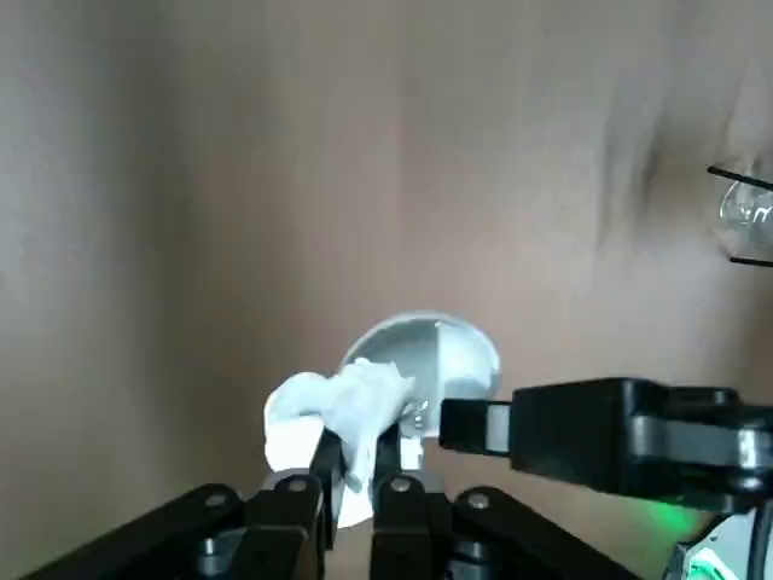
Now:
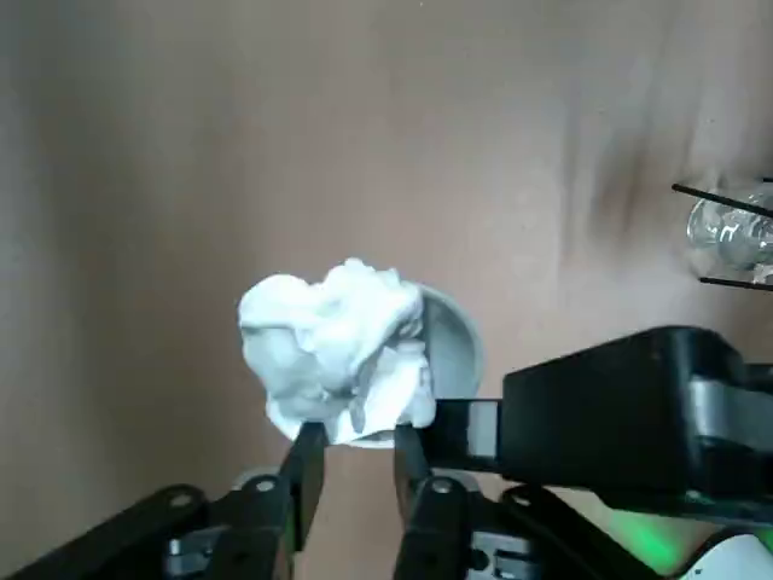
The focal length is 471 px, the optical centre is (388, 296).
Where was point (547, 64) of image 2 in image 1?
[593, 53]
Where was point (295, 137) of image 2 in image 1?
[358, 124]
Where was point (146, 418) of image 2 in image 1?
[217, 385]
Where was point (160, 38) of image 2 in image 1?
[240, 34]
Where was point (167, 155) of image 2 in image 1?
[243, 142]
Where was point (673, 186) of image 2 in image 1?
[708, 169]
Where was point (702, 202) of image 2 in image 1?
[736, 184]
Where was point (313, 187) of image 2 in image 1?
[373, 172]
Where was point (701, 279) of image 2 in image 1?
[731, 259]
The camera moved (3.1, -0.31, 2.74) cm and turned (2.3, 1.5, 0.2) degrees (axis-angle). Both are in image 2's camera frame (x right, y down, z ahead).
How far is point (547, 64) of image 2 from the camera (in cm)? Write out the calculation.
Match in image 1: (593, 53)
Lens distortion: small
Without the rotation = (593, 53) rotated by (-2.3, -1.5, -0.2) degrees = (574, 78)
Shift in x = 574 - 547 = 27 px
Pixels from centre = 574 - 388 = 186 px
Depth = (focal length * move right - pixels from centre * move ahead) / shift = (471 * 3.1 - 186 * 2.74) / 27 = (1460.1 - 509.64) / 27 = 950.46 / 27 = 35.2 cm
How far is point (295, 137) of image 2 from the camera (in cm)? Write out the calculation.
Match in image 1: (358, 124)
Lens distortion: small
Without the rotation = (358, 124) rotated by (-2.3, -1.5, -0.2) degrees = (346, 145)
Shift in x = 346 - 295 = 51 px
Pixels from centre = 346 - 388 = -42 px
Depth = (focal length * move right - pixels from centre * move ahead) / shift = (471 * 3.1 - (-42) * 2.74) / 51 = (1460.1 - (-115.08)) / 51 = 1575.18 / 51 = 30.9 cm
